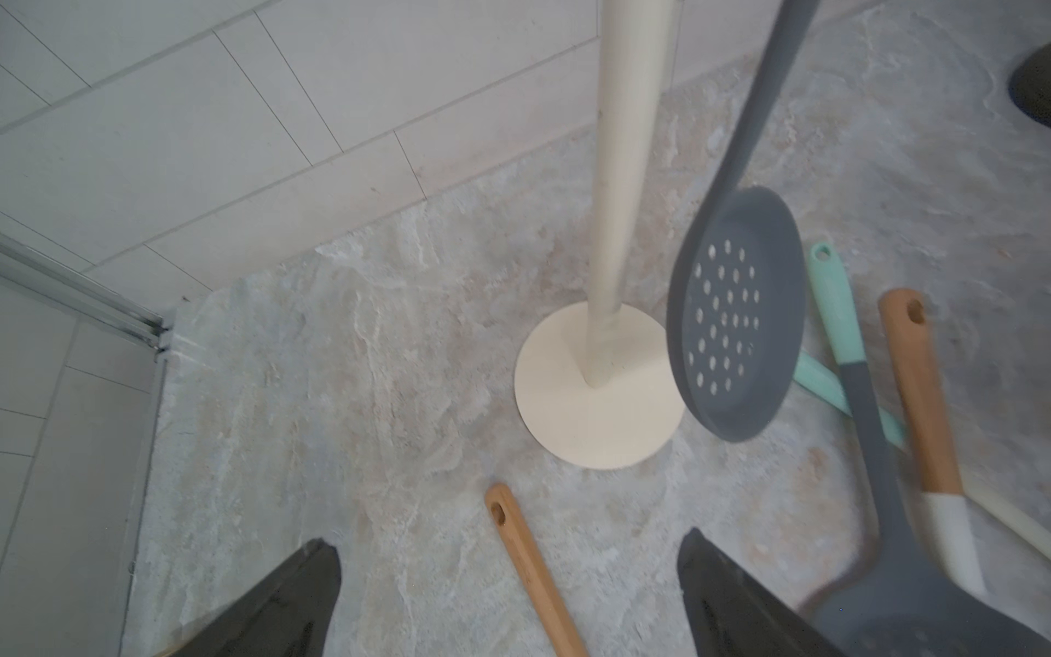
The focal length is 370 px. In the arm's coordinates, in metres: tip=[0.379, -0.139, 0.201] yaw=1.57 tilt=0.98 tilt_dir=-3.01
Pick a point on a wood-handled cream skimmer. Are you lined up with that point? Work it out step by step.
Wood-handled cream skimmer: at (526, 546)
Where the gripper would land if lowered straight down: (564, 554)
Error right in the image ≈ -0.024 m
Error up in the image ≈ 0.004 m
Image right, in the arm's axes = (cos(yaw), sin(yaw)) = (cos(1.57), sin(1.57)) = (0.001, 1.000)
Image up, in the arm's axes = (-sin(yaw), cos(yaw)) = (-1.000, 0.001)
Move = error right × image right + error up × image up = -0.024 × (0.001, 1.000) + 0.004 × (-1.000, 0.001) = (-0.004, -0.024) m
New position = tip + move = (0.379, -0.139) + (-0.004, -0.024) = (0.375, -0.163) m
Distance to move = √((-0.004)² + (-0.024)²) = 0.024 m
Lined up (within 0.02 m)? 0.024 ≥ 0.02, so no
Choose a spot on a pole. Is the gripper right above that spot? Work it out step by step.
Pole: at (619, 171)
Where the gripper would land if lowered straight down: (564, 554)
Error right in the image ≈ 0.043 m
Error up in the image ≈ 0.112 m
Image right, in the arm's axes = (cos(yaw), sin(yaw)) = (cos(1.57), sin(1.57)) = (0.001, 1.000)
Image up, in the arm's axes = (-sin(yaw), cos(yaw)) = (-1.000, 0.001)
Move = error right × image right + error up × image up = 0.043 × (0.001, 1.000) + 0.112 × (-1.000, 0.001) = (-0.112, 0.043) m
New position = tip + move = (0.379, -0.139) + (-0.112, 0.043) = (0.267, -0.096) m
Distance to move = √((-0.112)² + 0.043²) = 0.120 m
Lined up (within 0.02 m)? 0.120 ≥ 0.02, so no
